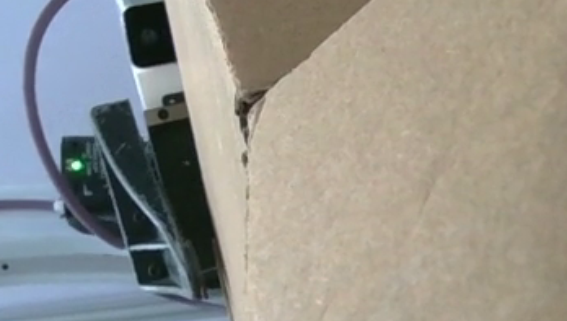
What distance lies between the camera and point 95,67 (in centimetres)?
93.6

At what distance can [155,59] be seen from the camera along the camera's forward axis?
40.9 cm

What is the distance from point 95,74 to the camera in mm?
940

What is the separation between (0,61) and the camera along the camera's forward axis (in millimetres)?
922

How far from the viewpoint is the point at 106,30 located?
0.918m

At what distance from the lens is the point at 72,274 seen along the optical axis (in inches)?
22.70
